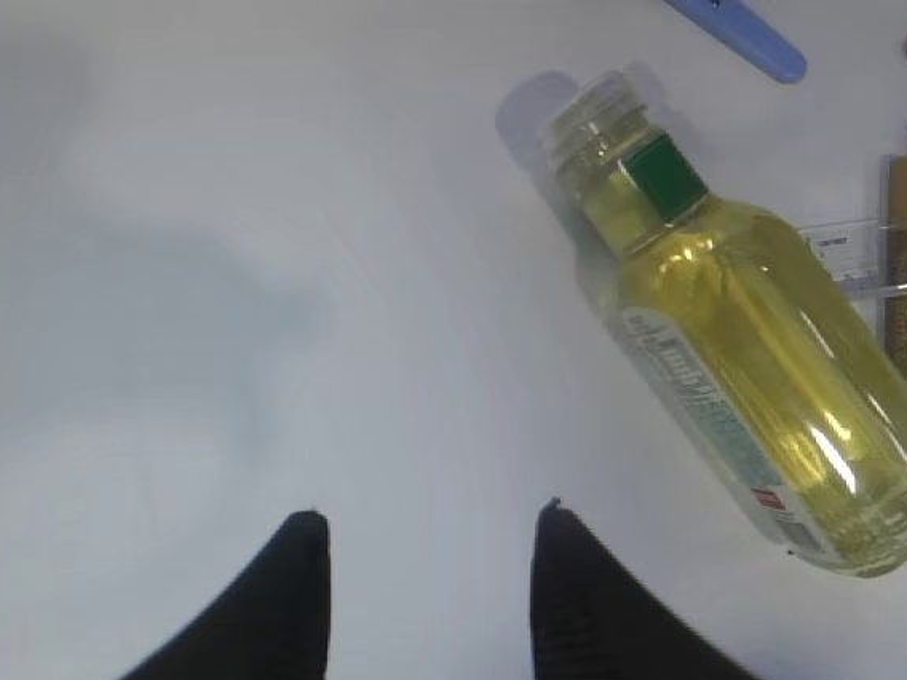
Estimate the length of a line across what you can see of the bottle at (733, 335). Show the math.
Actual size ≈ 8.0 cm
Opposite edges: (658, 391), (825, 268)
Apparent size = √((825 - 658)² + (391 - 268)²) = 207 px
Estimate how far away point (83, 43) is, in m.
0.32
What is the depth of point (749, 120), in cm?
34.2
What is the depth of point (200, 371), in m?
0.31
